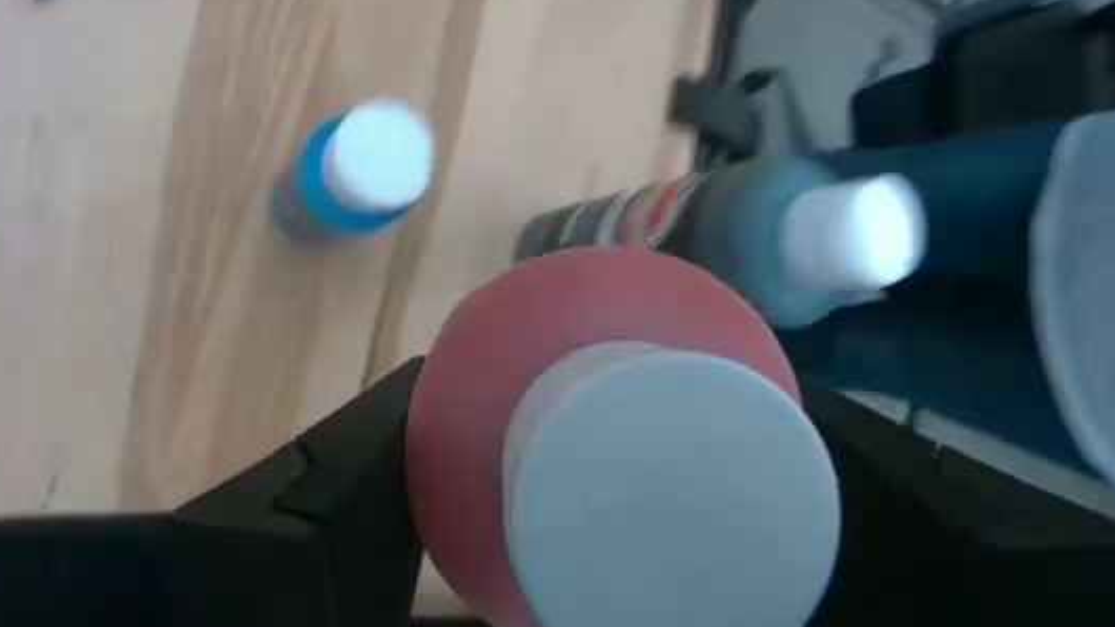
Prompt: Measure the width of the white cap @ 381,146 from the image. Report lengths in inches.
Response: 1.0 in

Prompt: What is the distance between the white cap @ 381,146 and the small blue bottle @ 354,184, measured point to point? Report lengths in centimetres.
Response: 1.2 cm

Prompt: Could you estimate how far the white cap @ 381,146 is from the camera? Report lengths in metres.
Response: 0.172 m

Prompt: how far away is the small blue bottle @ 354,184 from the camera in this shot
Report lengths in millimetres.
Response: 168 mm

